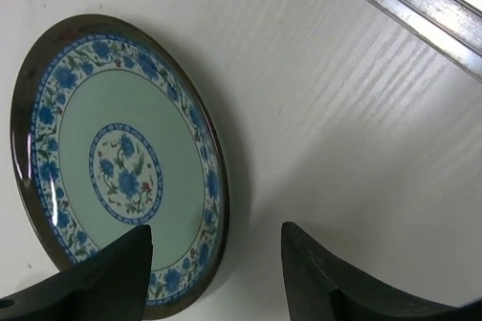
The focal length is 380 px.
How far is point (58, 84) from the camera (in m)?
0.20
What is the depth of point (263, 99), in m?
0.15
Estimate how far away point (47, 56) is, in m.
0.19
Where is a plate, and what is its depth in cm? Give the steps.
Position in the image: (116, 150)
Edges: (69, 18), (168, 315)
Apparent size = √((168 − 69)² + (315 − 18)²) = 313 px
Actual size ≈ 14.8 cm
Distance = focal length × actual size / apparent size = 380 × 14.8 / 313 = 18.0 cm
